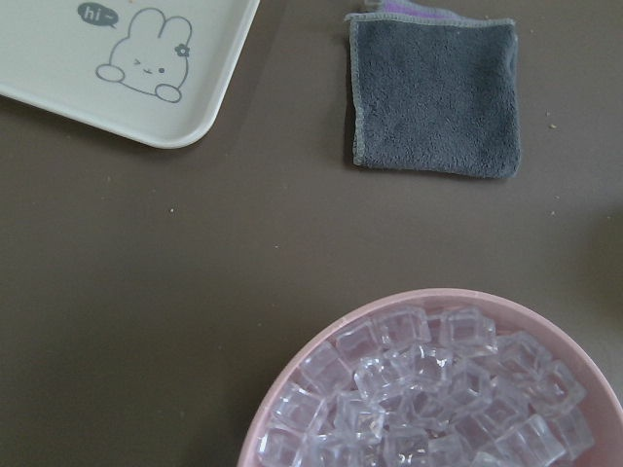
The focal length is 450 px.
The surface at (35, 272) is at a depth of 11.5 in.
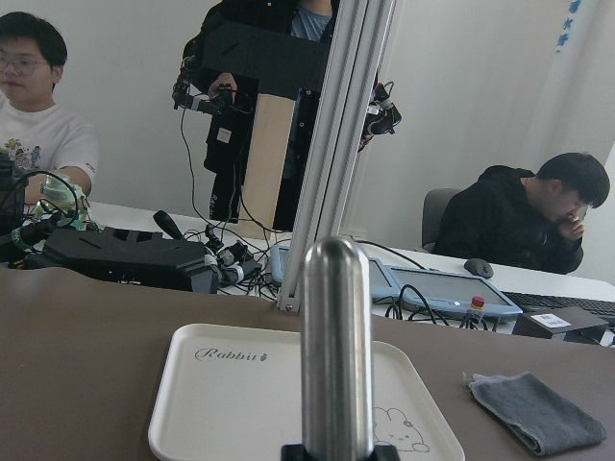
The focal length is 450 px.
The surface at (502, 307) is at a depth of 41.5 in.
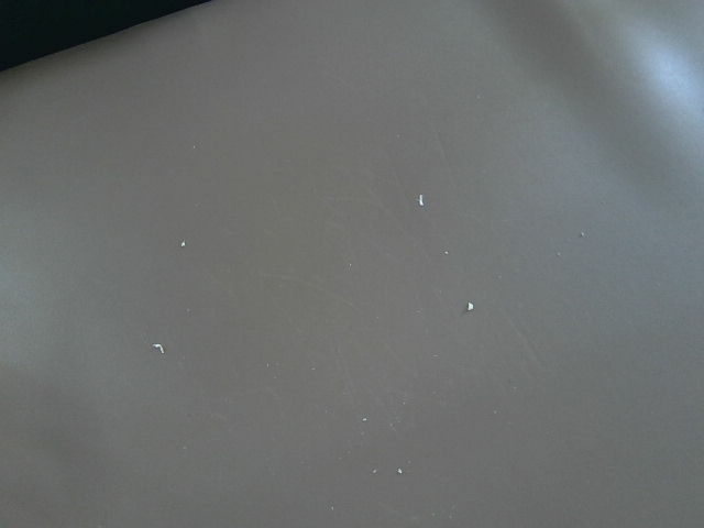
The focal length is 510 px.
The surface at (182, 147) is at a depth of 13.1 in.
